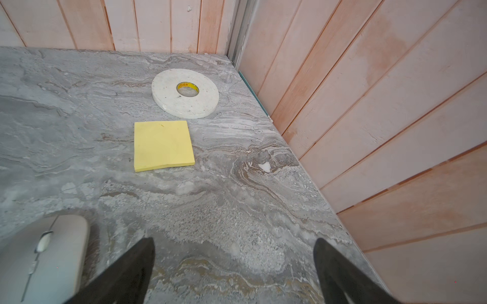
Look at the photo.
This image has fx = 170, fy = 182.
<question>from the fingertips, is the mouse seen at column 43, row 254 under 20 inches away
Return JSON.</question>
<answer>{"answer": true}</answer>
